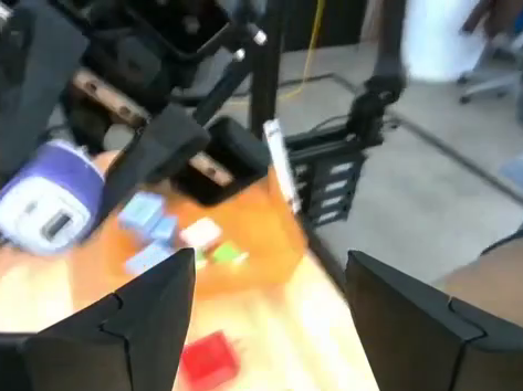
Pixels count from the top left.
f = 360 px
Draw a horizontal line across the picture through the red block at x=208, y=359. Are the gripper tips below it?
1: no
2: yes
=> 1: no
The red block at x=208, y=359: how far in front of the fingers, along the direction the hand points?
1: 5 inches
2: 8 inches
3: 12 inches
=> 2: 8 inches
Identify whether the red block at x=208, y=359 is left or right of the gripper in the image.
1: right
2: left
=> 2: left
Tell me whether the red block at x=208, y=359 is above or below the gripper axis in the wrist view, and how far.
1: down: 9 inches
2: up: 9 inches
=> 1: down: 9 inches
